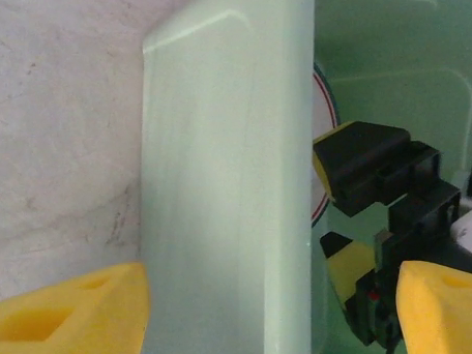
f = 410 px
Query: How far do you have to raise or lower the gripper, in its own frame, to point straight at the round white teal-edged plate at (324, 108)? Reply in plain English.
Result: The up/down move of the end effector in its own frame that lines it up with the round white teal-edged plate at (324, 108) is 7.6 cm down.
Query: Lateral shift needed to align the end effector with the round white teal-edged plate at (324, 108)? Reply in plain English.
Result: The off-center distance of the round white teal-edged plate from the gripper centerline is 5.1 cm to the right.
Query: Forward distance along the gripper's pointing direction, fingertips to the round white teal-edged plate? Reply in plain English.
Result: Counting only the direction the gripper points, the round white teal-edged plate is ahead of the jaw tips by 28.2 cm.
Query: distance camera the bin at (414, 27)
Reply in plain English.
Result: The bin lies at roughly 33.1 cm from the camera.
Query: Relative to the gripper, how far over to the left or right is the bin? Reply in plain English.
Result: The left/right displacement of the bin relative to the tool tip is 11.9 cm to the right.
